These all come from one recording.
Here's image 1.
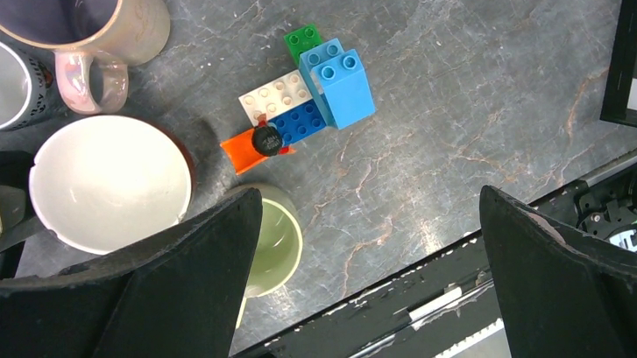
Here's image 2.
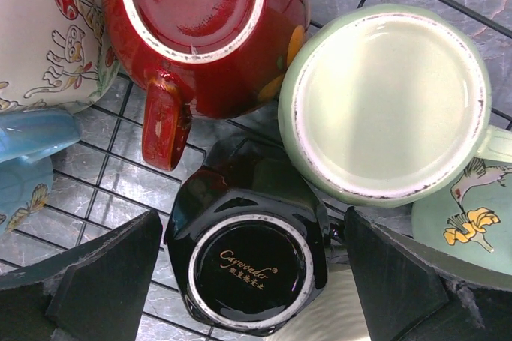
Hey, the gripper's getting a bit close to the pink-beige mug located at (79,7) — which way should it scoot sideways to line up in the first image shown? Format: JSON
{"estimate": "left"}
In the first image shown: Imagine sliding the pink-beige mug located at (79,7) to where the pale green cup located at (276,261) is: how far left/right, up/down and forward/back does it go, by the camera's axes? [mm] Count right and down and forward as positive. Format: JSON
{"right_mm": 174, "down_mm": 235, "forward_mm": 17}
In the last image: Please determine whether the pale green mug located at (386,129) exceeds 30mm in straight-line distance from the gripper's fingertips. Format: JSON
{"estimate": true}
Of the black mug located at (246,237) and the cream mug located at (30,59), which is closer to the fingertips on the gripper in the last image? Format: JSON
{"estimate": "black mug"}
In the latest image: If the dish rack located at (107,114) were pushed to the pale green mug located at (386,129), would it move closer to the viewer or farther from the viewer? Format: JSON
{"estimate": "closer"}
